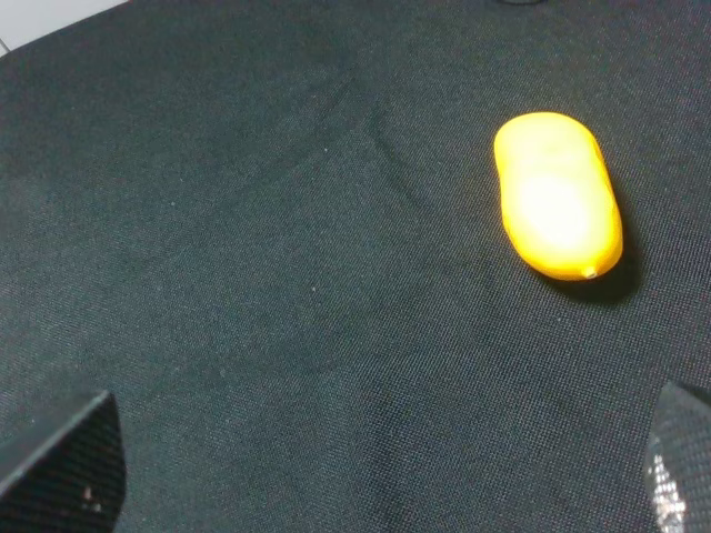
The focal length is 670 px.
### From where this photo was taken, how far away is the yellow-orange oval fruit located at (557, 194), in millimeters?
364 millimeters

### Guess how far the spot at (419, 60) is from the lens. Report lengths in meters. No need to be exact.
0.51 meters

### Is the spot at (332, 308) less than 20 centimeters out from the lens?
no

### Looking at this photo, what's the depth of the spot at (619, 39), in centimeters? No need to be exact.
48 centimeters

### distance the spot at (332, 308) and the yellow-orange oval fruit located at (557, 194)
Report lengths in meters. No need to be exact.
0.14 meters

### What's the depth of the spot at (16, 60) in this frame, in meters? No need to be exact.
0.59 meters

